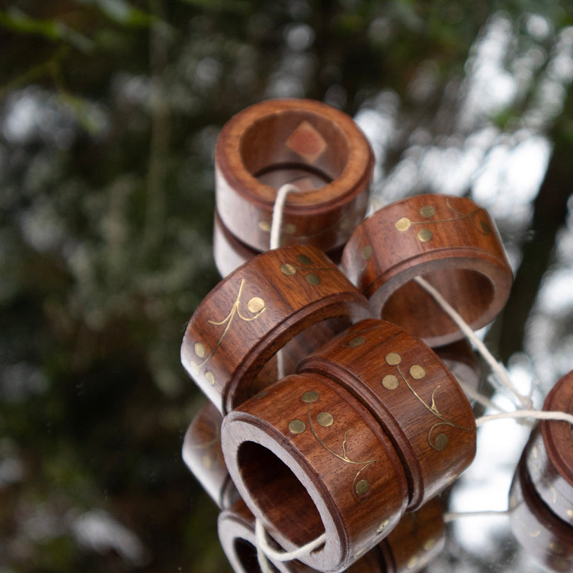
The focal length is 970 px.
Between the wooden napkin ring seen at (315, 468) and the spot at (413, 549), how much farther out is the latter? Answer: about 7.3 centimetres
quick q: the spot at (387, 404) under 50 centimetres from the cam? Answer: yes
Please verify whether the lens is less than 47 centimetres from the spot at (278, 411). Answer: yes
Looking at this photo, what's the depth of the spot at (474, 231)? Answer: about 27.5 centimetres
